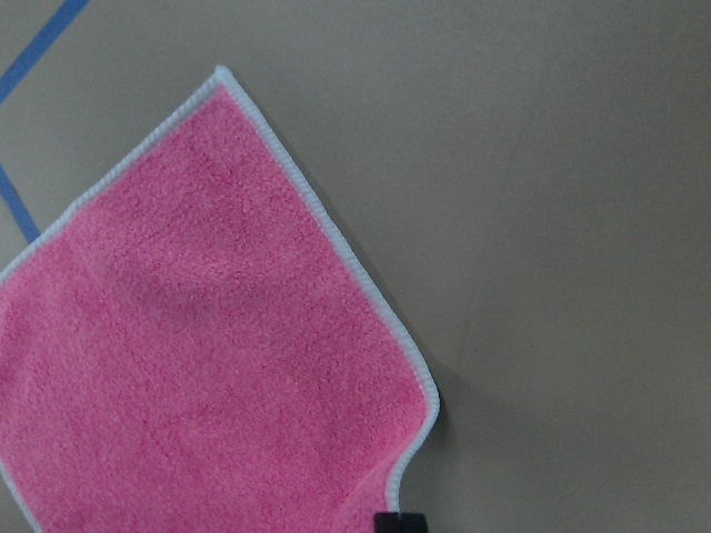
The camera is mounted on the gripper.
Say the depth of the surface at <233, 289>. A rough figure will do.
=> About 9 inches.
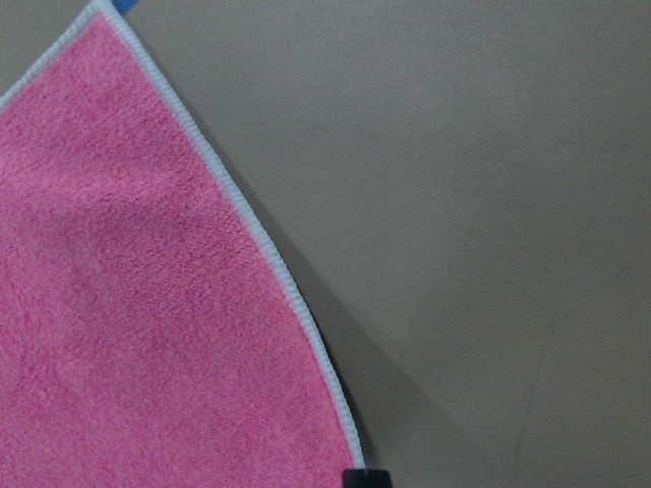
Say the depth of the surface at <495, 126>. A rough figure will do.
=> About 7 inches.
